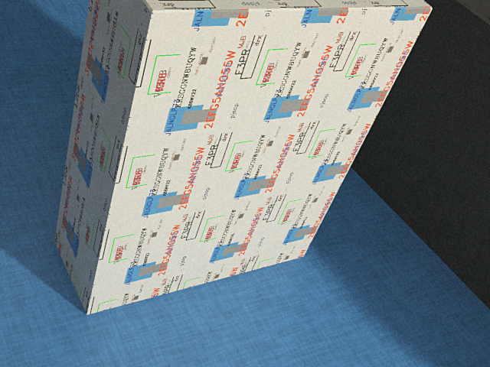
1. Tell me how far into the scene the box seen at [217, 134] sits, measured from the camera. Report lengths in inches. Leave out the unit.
13.1
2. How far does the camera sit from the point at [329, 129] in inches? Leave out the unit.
15.0
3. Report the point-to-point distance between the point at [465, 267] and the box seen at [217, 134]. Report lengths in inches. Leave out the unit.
10.4
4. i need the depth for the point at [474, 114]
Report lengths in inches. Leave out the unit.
18.4
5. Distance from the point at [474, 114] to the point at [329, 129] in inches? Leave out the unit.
5.7
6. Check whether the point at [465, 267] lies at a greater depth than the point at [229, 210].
Yes
